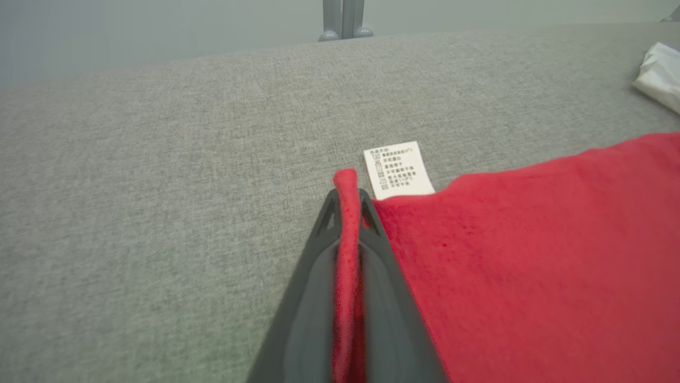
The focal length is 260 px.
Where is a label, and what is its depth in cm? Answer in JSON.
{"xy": [398, 169], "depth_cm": 11.4}
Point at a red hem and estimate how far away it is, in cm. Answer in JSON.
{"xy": [345, 250], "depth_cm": 7.5}
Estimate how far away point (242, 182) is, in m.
0.112
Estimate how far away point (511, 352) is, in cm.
7.5
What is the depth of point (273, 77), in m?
0.161
